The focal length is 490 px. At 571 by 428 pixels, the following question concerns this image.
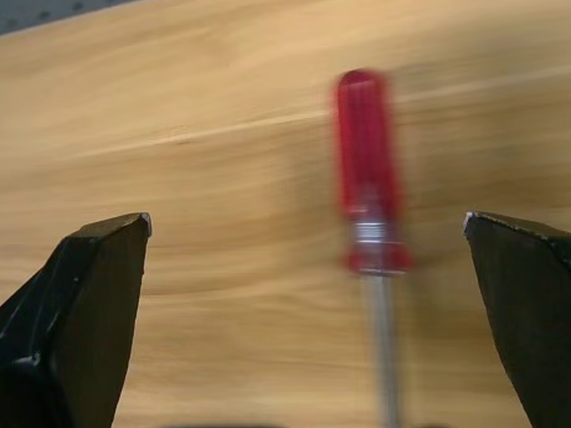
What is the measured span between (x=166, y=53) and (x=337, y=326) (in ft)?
0.539

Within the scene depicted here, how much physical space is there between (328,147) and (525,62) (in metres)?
0.084

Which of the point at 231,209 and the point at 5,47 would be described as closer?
the point at 231,209

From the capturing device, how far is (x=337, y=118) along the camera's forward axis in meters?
0.206

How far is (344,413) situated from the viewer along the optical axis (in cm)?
16.9

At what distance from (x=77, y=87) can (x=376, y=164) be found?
17.4 cm

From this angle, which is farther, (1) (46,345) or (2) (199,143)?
(2) (199,143)

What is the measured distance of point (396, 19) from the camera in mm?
217

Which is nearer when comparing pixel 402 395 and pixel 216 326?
pixel 402 395

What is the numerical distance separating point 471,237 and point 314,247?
89mm

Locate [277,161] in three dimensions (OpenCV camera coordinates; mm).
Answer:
(-4, -22, 209)

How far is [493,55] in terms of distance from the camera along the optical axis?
0.646ft

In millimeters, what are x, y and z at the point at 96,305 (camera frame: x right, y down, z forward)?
(-28, 14, 73)

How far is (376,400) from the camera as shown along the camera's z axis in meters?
0.167

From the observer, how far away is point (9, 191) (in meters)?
0.249

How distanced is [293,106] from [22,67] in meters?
0.176

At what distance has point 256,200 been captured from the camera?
0.206 metres

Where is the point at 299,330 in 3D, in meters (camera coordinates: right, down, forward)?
(0.005, 0.043, 0.182)

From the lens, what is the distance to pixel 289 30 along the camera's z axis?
0.762 feet

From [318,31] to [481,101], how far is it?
8.2cm

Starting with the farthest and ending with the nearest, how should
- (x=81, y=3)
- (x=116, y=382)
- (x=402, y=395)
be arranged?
(x=81, y=3) → (x=402, y=395) → (x=116, y=382)

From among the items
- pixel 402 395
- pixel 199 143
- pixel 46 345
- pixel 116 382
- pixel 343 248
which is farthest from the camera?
pixel 199 143

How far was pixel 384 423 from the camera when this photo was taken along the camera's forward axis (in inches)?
6.44
